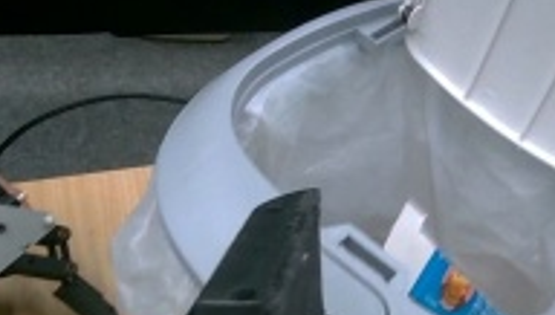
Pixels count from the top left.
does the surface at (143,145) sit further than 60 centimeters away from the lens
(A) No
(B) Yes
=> B
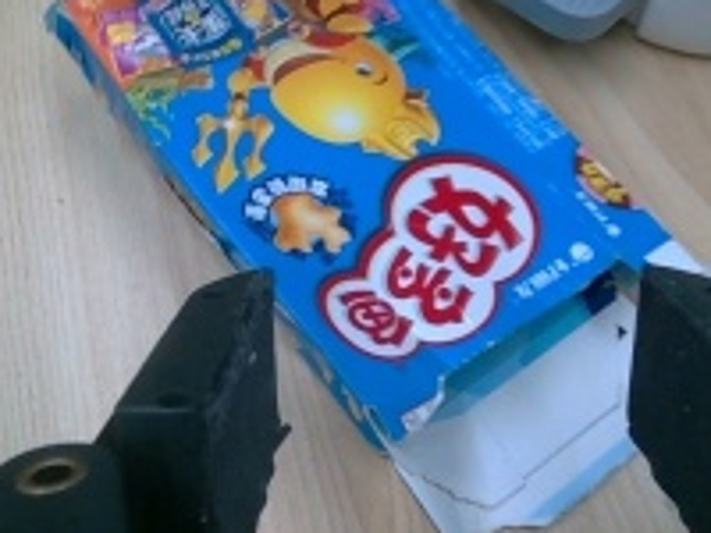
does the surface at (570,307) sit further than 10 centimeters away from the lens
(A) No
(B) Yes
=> B
